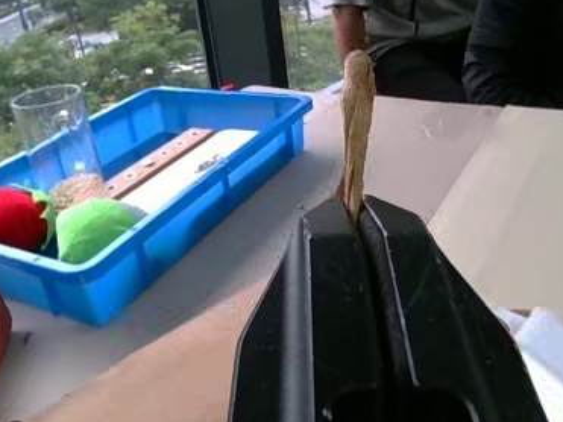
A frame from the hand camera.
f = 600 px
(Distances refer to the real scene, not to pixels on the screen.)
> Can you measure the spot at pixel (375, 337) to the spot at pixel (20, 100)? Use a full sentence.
The segment joining the spot at pixel (375, 337) and the spot at pixel (20, 100) has a length of 0.560 m.
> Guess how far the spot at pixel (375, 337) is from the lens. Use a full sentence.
The camera is separated from the spot at pixel (375, 337) by 0.063 m.
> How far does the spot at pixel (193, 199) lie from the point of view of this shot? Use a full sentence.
Relative to the camera, the spot at pixel (193, 199) sits at a depth of 0.484 m.
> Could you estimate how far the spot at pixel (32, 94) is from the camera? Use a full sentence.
In this image, the depth of the spot at pixel (32, 94) is roughly 0.562 m.
